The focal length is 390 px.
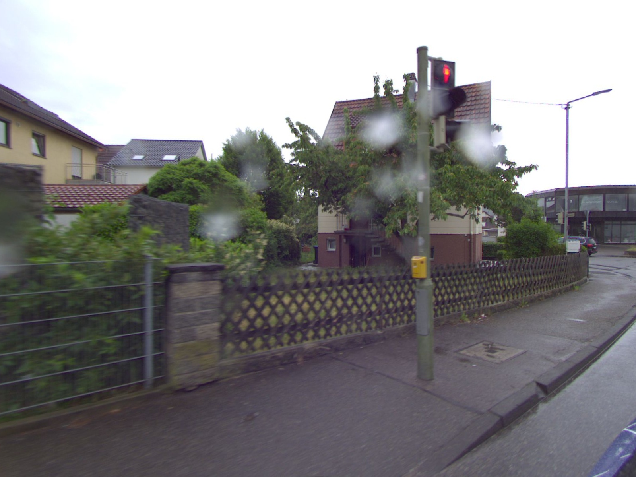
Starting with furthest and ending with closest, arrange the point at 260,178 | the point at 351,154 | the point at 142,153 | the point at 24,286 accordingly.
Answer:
1. the point at 142,153
2. the point at 260,178
3. the point at 351,154
4. the point at 24,286

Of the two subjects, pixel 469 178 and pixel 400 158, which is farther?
pixel 400 158

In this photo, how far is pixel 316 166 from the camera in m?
13.7

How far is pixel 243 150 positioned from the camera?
26400mm

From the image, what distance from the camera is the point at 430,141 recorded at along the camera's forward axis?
152 inches

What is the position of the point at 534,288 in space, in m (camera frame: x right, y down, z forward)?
(5.45, 1.20, 9.89)

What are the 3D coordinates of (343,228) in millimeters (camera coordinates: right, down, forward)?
(1249, -479, 19041)

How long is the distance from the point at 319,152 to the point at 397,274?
4.77 metres

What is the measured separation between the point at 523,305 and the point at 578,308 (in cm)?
99

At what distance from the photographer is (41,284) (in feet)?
10.9

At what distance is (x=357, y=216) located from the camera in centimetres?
1253

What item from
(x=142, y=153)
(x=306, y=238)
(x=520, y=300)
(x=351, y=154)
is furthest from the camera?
(x=306, y=238)

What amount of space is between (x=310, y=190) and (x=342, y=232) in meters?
4.07

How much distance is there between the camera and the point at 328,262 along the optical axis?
19618mm

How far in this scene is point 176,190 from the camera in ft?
50.0

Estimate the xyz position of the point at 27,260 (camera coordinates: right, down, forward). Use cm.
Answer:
(-217, 16, 297)

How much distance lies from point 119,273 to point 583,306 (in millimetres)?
8512

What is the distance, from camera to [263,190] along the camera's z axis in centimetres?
2542

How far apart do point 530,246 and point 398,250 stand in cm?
541

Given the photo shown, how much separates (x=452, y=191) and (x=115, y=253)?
8720 millimetres

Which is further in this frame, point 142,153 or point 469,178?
point 142,153

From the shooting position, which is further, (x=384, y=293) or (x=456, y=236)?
(x=456, y=236)

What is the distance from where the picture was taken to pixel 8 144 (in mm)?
18978
